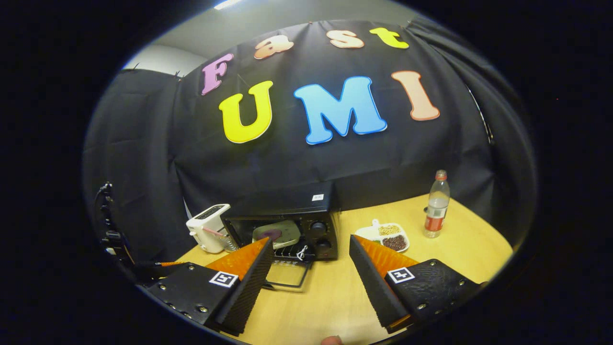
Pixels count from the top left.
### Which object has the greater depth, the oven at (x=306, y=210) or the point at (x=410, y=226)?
The point at (x=410, y=226).

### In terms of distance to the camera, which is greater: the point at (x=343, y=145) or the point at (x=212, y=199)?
The point at (x=212, y=199).

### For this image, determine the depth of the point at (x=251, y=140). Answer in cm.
About 63.6cm.

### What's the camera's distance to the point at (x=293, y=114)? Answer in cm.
About 57.5cm.

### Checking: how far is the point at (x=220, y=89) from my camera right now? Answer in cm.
About 61.4cm.

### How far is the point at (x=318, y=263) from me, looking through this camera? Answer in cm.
About 36.7cm.

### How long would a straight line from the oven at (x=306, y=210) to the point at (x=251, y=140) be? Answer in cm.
About 47.3cm.

